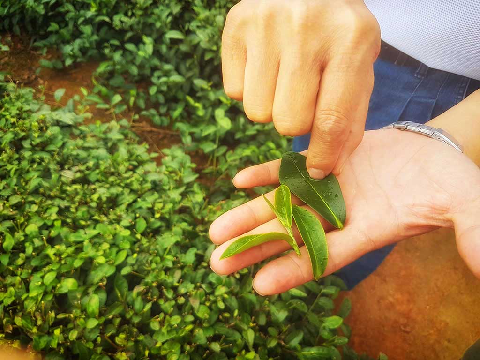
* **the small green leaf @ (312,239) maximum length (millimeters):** 47
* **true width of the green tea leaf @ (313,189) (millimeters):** 27
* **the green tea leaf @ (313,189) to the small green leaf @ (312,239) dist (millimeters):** 39
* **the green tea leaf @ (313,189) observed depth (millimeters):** 296
